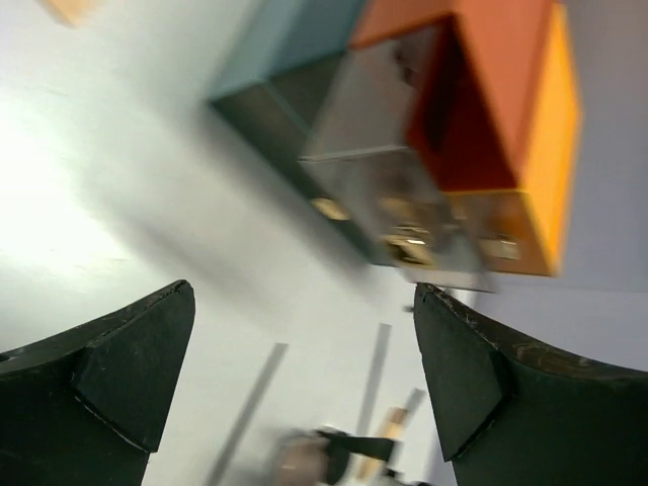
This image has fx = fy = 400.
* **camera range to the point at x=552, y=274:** 421 millimetres
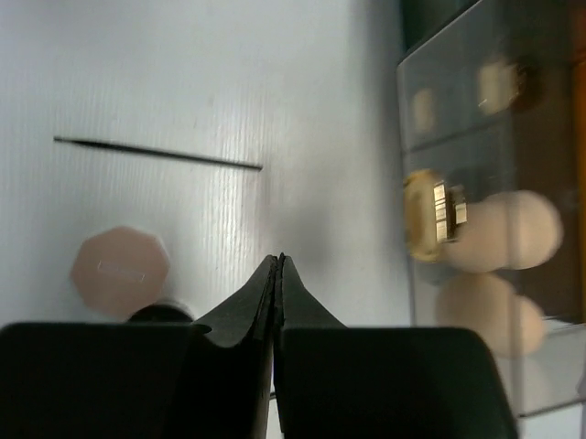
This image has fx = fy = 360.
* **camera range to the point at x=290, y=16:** 327 millimetres
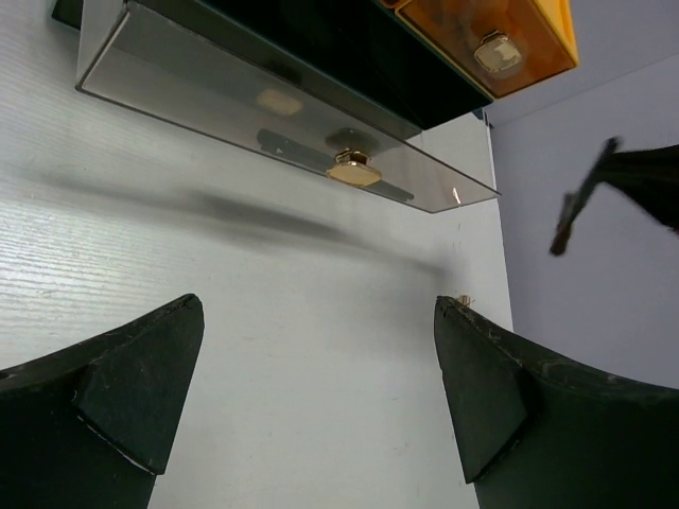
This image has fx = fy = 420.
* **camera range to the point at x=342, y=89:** 359 millimetres
